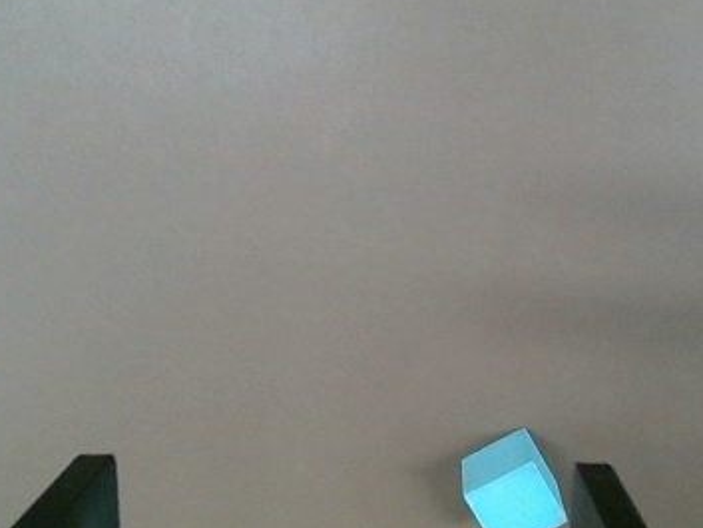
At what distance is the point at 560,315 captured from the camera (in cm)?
62.5

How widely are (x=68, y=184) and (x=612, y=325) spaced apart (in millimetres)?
459

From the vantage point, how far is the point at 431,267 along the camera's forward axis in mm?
627

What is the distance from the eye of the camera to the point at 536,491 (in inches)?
23.40

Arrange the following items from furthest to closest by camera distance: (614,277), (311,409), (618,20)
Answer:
(311,409) > (614,277) > (618,20)

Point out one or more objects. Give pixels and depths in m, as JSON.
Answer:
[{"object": "light blue block", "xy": [512, 491], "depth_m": 0.596}]

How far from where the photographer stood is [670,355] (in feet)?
2.047

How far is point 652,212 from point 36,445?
1.835ft

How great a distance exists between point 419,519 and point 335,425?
0.364ft

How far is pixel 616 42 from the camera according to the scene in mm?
570

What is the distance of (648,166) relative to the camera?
1.934 ft

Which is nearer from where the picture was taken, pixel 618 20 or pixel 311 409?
pixel 618 20

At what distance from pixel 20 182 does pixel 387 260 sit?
1.010 feet

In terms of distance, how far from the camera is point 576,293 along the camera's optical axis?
62.0cm

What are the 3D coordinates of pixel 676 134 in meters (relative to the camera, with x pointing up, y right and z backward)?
(0.101, 0.253, -0.582)

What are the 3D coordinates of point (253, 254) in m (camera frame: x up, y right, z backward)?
(0.009, -0.079, -0.639)

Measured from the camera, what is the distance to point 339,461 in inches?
26.58

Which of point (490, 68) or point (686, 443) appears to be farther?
point (686, 443)
